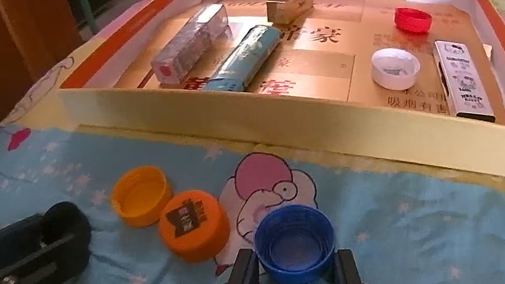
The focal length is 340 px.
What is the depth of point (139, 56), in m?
0.249
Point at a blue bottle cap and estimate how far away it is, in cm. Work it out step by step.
Location: (294, 244)
Edge pixels: (283, 206), (307, 283)
Span in pixels = √((307 − 283)² + (283 − 206)²) = 81 px
Actual span ≈ 3.0 cm
Depth = focal length × actual span / span in pixels = 340 × 3.0 / 81 = 12.6 cm
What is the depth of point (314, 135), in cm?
16.2
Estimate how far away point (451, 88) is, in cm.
17.8
